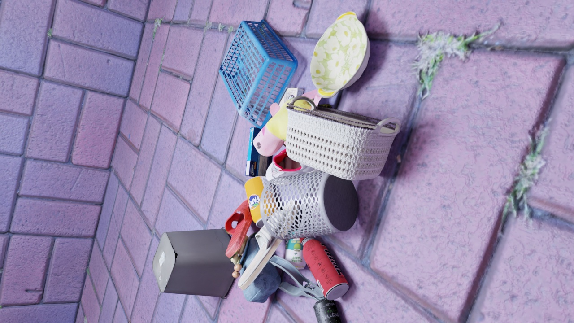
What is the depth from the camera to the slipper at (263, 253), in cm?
109.3
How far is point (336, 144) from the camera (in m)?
0.842
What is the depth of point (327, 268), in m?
0.964
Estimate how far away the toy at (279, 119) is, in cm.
109.4
